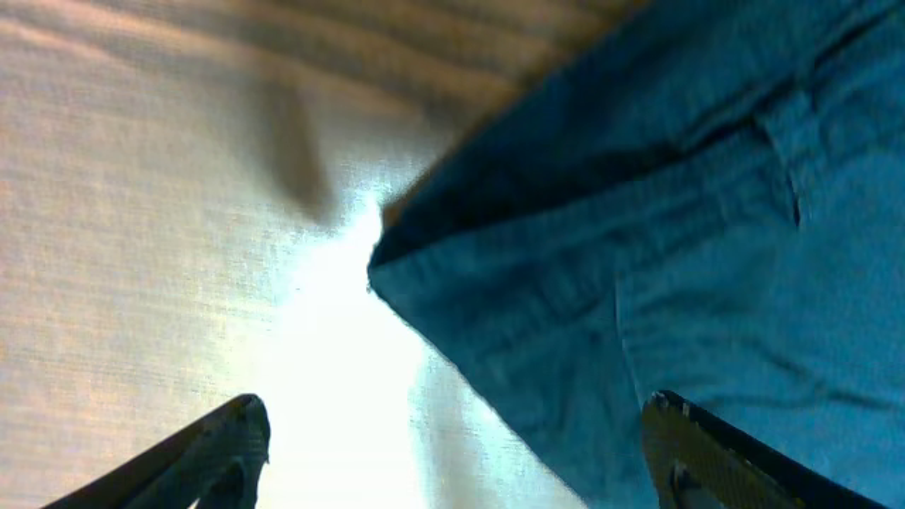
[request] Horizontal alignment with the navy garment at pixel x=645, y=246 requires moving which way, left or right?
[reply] Right, judging by the image.
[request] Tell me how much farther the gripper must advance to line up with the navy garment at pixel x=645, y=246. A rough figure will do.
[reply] About 6 centimetres, forward only.
